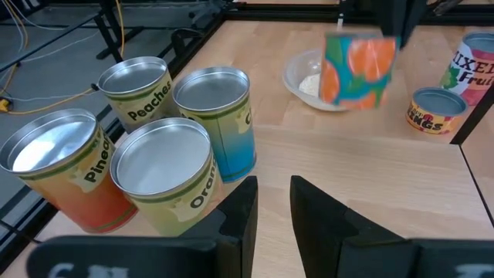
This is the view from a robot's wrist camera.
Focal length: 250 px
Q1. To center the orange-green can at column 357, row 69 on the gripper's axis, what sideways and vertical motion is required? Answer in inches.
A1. Go 3.0 inches right and 1.6 inches up.

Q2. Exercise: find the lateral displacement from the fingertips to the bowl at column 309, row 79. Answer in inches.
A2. 3.7 inches right or so.

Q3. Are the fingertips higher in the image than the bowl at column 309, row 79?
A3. No.

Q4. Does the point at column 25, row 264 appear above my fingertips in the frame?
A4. No.

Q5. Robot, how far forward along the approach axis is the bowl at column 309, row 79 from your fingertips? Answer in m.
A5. That'd be 0.355 metres.

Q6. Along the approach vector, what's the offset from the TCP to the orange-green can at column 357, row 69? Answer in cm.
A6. Roughly 11.3 centimetres.

